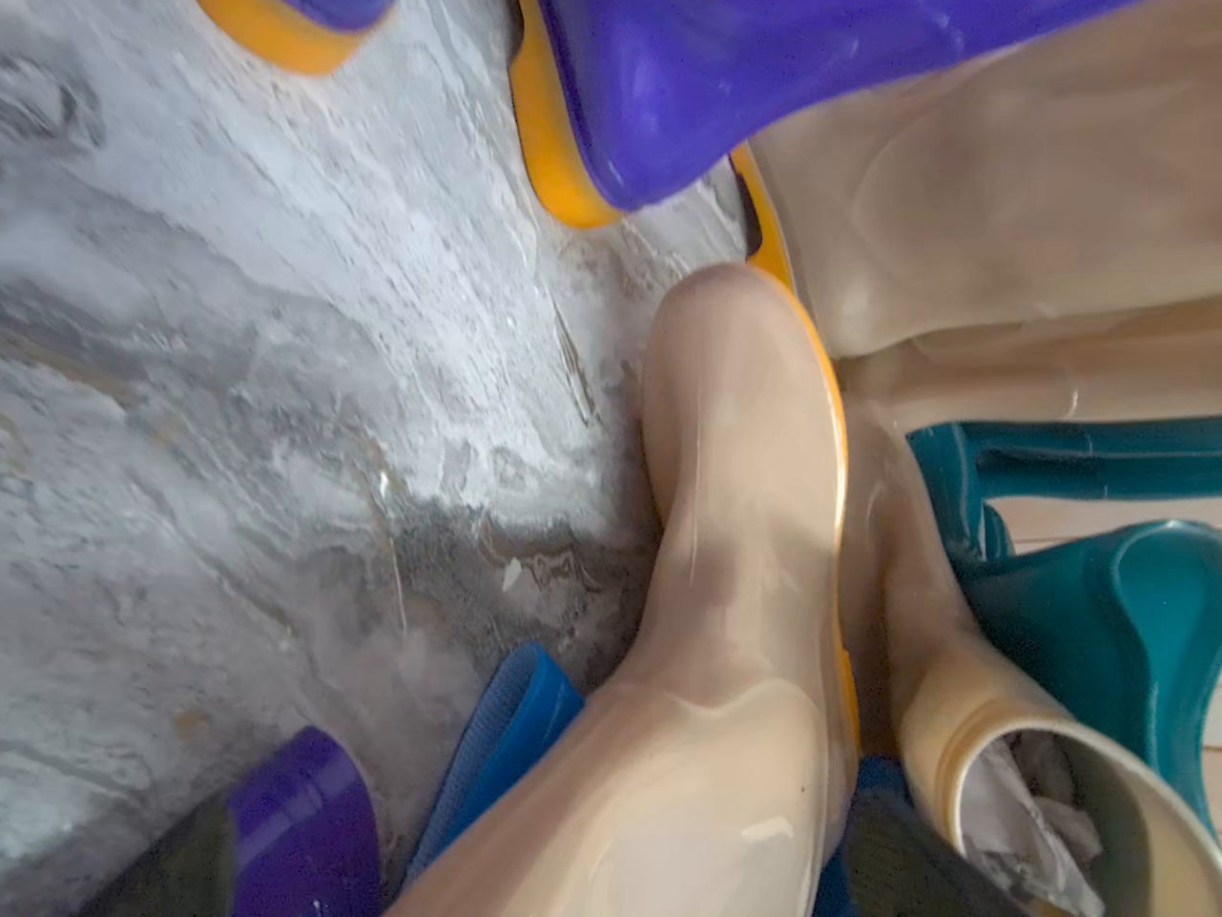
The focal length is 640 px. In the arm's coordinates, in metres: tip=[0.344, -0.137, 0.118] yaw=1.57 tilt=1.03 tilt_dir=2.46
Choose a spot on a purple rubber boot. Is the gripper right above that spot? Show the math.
Purple rubber boot: at (720, 0)
Going straight down, the gripper lands at: (275, 755)
Offset right in the picture ≈ 0.083 m
Offset up in the picture ≈ 0.212 m
Picture right, in the arm's axes = (cos(yaw), sin(yaw)) = (cos(1.57), sin(1.57)) = (0.001, 1.000)
Picture up, in the arm's axes = (-sin(yaw), cos(yaw)) = (-1.000, 0.001)
Move = offset right · picture right + offset up · picture up = 0.083 · (0.001, 1.000) + 0.212 · (-1.000, 0.001) = (-0.212, 0.083) m
New position = tip + move = (0.344, -0.137) + (-0.212, 0.083) = (0.132, -0.054) m
Length of the move = √((-0.212)² + 0.083²) = 0.228 m
Lined up (within 0.02 m)? 0.228 ≥ 0.02, so no
